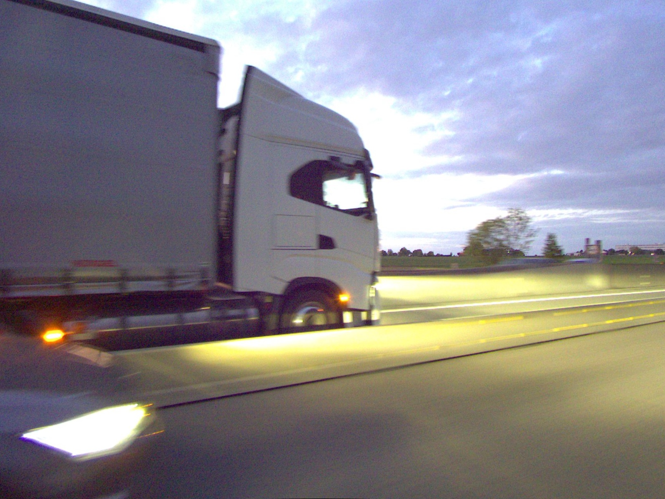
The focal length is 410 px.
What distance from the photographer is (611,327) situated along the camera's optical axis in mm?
8520

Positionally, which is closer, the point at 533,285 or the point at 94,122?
the point at 94,122

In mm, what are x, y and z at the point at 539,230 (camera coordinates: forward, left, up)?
(52996, -26439, 2303)

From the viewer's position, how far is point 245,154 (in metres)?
5.44

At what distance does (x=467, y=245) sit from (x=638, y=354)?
157ft

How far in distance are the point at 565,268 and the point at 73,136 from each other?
1796 centimetres

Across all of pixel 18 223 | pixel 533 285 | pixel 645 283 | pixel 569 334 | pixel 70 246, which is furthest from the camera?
pixel 645 283

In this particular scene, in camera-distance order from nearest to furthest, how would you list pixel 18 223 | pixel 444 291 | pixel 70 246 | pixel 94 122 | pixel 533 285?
pixel 18 223
pixel 94 122
pixel 70 246
pixel 444 291
pixel 533 285

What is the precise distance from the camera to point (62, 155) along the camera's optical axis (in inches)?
165

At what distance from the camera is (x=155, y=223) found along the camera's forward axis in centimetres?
479

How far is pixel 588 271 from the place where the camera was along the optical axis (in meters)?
18.2

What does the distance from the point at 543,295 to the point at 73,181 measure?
15.4m

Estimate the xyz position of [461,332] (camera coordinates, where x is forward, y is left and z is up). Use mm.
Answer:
(6068, -1908, -1177)

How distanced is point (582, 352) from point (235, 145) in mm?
6017

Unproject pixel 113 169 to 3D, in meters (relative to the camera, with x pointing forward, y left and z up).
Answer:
(4.56, 2.47, 0.87)

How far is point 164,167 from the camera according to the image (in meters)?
4.83

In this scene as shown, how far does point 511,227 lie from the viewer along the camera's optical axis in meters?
55.3

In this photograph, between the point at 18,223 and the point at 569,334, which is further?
the point at 569,334

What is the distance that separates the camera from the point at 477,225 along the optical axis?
52618 mm

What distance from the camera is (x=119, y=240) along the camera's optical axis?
461cm

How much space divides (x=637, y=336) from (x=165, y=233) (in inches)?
335

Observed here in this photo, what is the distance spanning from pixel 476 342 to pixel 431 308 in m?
4.80

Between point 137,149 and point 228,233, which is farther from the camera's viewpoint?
point 228,233
